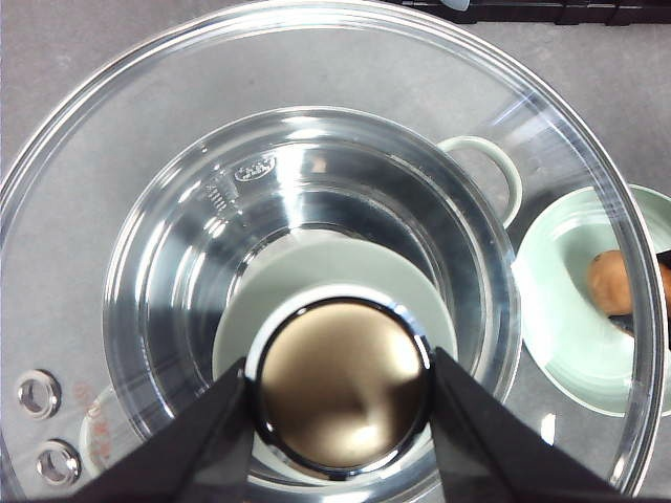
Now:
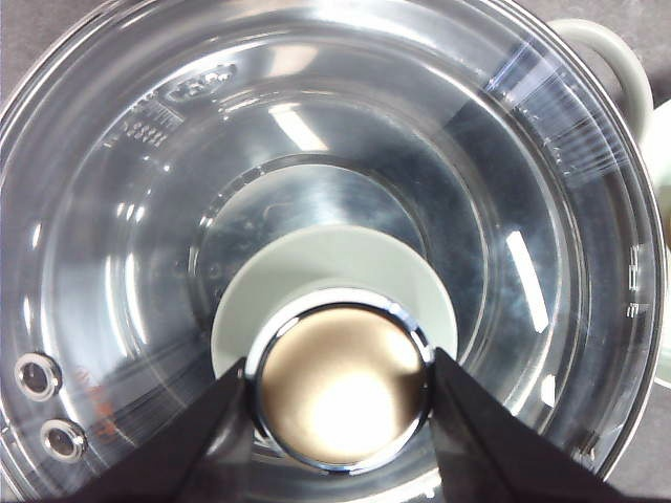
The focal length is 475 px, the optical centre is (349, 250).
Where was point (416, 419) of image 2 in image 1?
moved
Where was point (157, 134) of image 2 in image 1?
[222, 201]
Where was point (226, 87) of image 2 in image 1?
[266, 174]
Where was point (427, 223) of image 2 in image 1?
hidden
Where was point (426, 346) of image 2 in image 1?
moved
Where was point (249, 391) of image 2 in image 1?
on the gripper
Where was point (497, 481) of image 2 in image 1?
on the gripper
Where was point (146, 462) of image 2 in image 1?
on the gripper
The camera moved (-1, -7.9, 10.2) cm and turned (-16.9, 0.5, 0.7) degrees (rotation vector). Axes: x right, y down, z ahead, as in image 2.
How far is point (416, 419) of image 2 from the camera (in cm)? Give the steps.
Same point in image 1: it moved, so can't triangulate
Estimated depth ~ 11.5 cm
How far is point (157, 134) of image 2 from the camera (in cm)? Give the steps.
Same point in image 1: (222, 201)
Lens distortion: small
Corrected for the turn = (222, 201) rotated by (16.9, -0.5, -0.7) degrees = (206, 52)
Parallax in y = 52 - 134 = -82 px
Pixels from centre = 52 - 250 = -198 px
Depth = (focal length * move down - pixels from centre * move ahead) / parallax = (475 * (-7.9) - (-198) * 10.2) / (-82) = (-3752.5 - (-2019.6)) / (-82) = -1732.9 / (-82) = 21.1 cm
